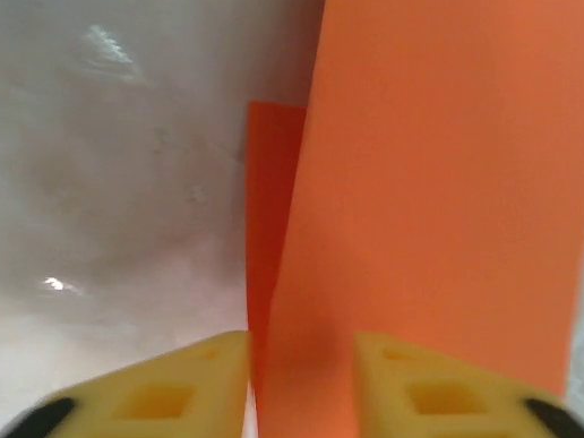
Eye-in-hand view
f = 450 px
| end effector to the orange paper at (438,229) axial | 4.0 centimeters. |
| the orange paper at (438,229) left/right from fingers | Right 4.0 centimeters. |
